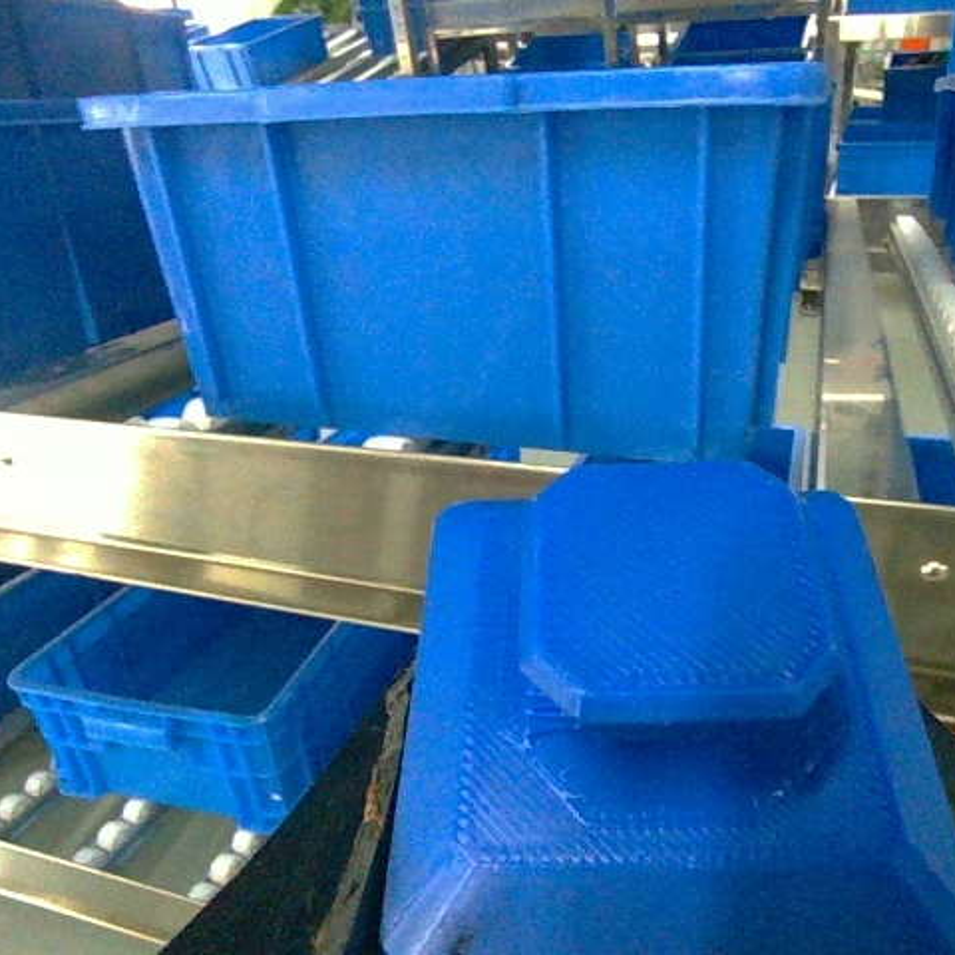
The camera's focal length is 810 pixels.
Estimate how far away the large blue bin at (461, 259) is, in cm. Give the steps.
Physical size: about 16.8 cm
Edge pixels: (454, 78), (468, 440)
Size in the image = sqrt((468 - 454)^2 + (440 - 78)^2) = 362 px
Distance = focal length * physical size / size in the image = 810 * 16.8 / 362 = 37.6 cm
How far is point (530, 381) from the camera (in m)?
0.391
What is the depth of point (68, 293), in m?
0.545
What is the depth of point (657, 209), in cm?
33.6
